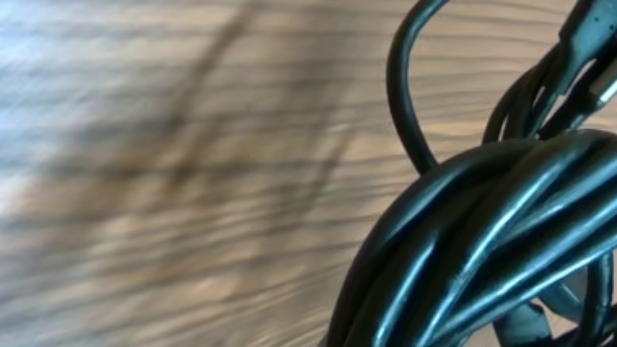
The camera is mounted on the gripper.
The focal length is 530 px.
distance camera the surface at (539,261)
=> 0.082 metres
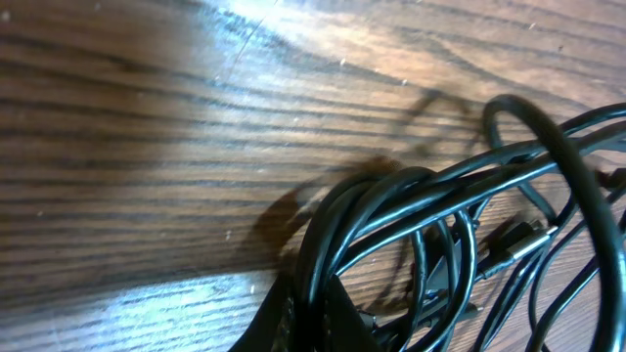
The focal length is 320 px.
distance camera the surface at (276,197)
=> 0.095 metres
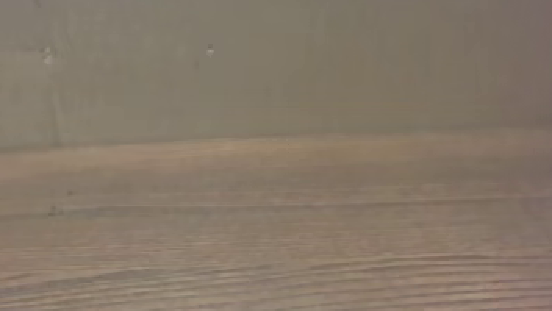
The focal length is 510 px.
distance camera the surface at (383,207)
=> 0.491 metres
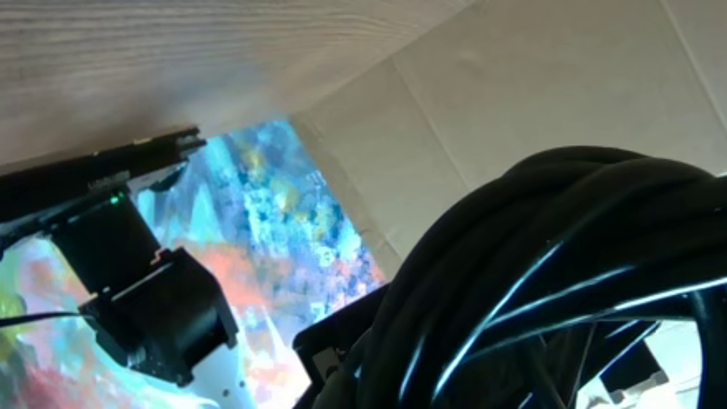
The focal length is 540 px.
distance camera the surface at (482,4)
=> 0.825 metres
